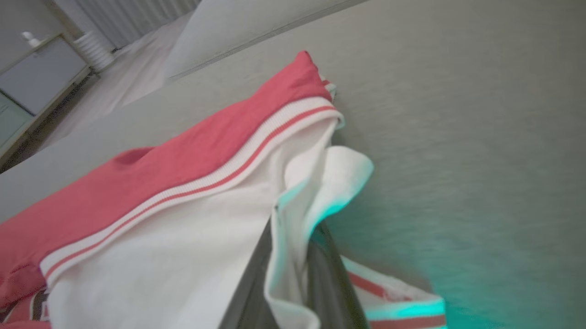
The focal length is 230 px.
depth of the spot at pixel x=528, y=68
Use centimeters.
Estimated at 11.4 centimeters.

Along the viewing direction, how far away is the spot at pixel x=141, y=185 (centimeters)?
Around 14.4 centimeters.

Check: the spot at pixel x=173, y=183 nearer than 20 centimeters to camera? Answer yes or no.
yes

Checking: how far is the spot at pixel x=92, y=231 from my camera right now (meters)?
Roughly 0.136 meters.

